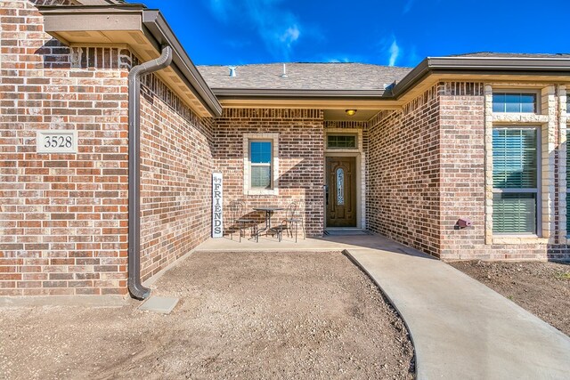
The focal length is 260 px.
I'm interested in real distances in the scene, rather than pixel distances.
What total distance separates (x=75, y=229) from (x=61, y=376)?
169 cm

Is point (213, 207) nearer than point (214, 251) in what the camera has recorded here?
No

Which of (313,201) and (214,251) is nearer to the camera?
(214,251)

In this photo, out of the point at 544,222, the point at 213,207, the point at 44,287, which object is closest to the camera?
the point at 44,287

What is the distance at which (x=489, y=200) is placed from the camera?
4.54 meters

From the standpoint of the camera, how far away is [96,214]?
121 inches

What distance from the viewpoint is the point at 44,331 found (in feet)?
8.14

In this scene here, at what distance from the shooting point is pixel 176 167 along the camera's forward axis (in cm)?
450

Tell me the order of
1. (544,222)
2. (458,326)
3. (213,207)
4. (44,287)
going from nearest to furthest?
1. (458,326)
2. (44,287)
3. (544,222)
4. (213,207)

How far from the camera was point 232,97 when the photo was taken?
18.7 feet

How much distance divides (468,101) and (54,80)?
20.3 ft

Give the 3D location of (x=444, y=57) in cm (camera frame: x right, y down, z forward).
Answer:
(259, -215, 416)

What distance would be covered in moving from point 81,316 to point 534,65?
7343 millimetres

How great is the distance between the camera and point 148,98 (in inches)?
139

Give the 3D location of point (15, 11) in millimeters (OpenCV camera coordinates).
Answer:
(-3175, -2110, 3023)

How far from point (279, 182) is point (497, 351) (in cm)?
515

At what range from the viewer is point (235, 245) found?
18.8ft

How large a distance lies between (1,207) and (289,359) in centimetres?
368

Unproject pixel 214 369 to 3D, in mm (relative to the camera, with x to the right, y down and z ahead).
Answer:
(-553, 1405, 2004)

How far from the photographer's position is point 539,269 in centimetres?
417

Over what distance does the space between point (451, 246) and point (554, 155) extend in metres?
2.42

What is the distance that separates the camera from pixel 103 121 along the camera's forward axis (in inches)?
122
